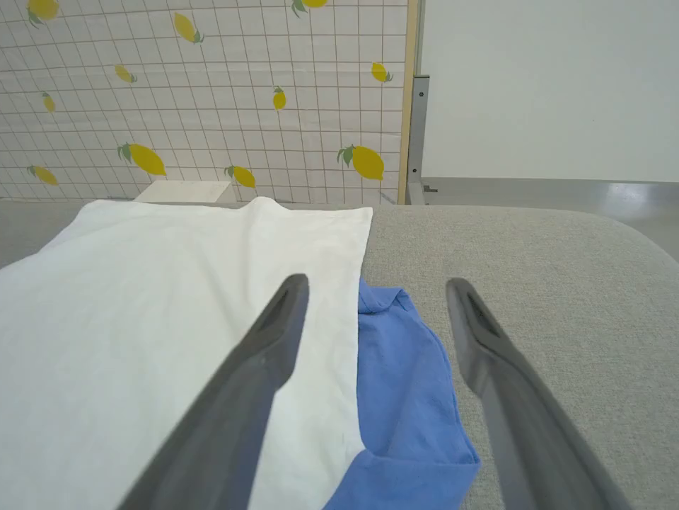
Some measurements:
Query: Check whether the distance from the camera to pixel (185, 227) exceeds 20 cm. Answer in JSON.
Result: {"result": true}
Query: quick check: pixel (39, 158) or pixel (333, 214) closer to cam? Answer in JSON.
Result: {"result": "pixel (333, 214)"}
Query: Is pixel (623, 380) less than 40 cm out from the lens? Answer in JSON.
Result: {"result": true}
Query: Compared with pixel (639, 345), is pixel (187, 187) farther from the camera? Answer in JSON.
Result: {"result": true}
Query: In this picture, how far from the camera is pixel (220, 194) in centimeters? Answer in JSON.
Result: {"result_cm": 93.2}
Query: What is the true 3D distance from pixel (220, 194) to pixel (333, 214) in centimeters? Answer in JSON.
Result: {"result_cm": 61.3}
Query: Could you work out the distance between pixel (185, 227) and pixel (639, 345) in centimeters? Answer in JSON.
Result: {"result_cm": 43.5}
